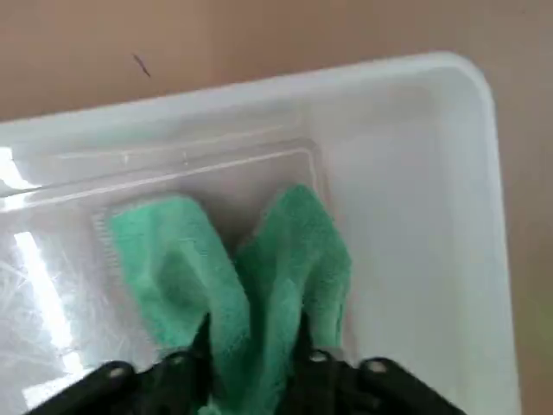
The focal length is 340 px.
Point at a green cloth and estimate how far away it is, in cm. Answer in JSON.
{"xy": [292, 267], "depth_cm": 13.3}
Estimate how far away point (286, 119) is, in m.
0.177
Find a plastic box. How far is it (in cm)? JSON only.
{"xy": [392, 138], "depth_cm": 19.3}
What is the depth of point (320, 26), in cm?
17.4
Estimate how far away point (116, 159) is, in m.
0.161
